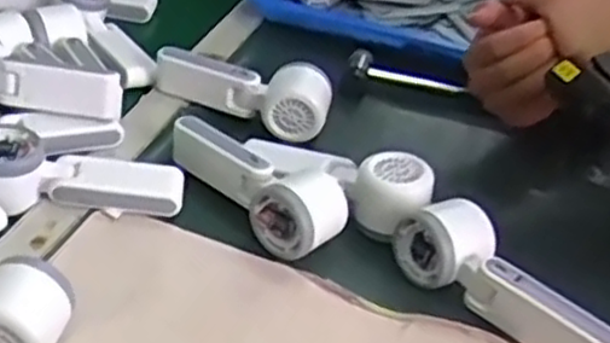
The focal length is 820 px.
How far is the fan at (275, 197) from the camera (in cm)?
65.8
